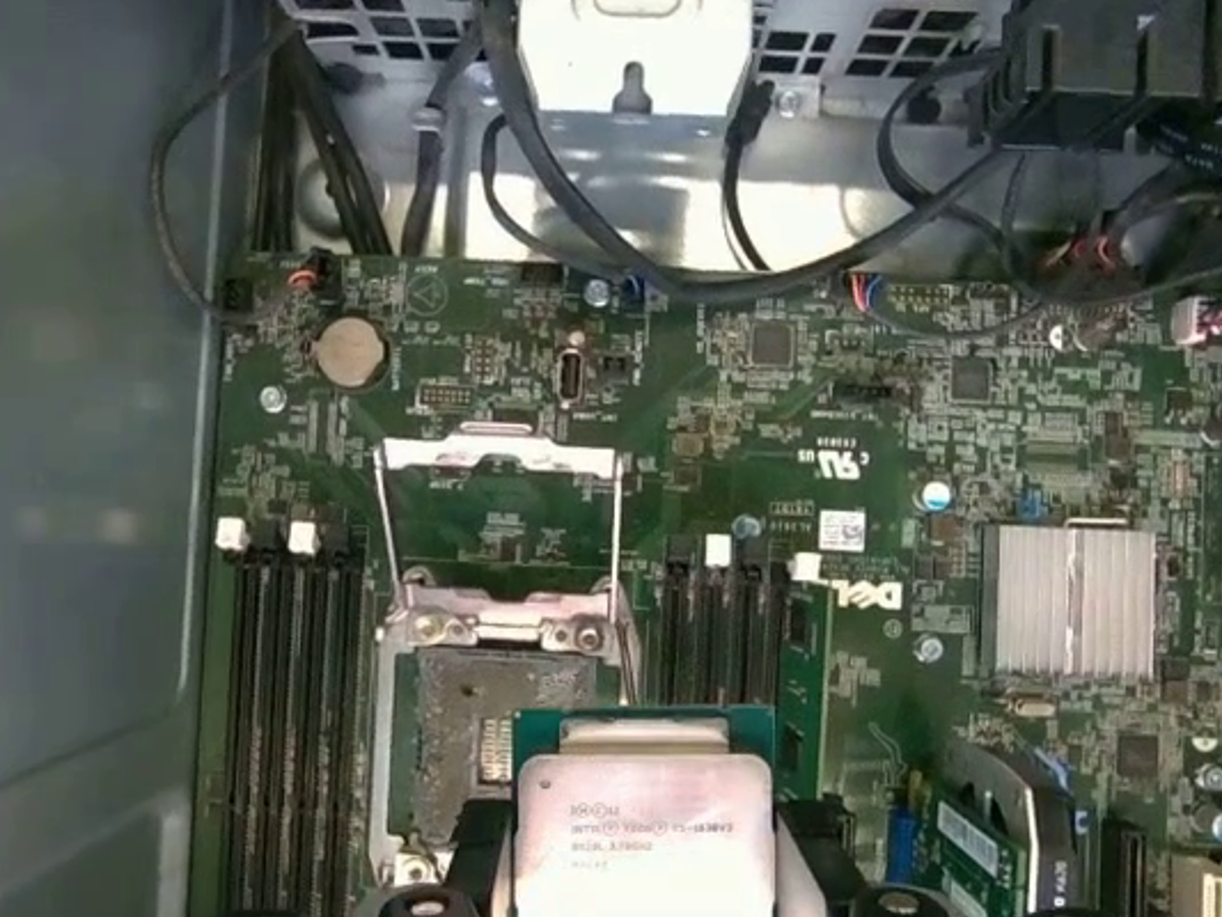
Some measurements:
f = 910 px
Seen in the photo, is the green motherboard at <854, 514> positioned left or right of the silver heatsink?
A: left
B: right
A
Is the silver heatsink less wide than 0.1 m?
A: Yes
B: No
A
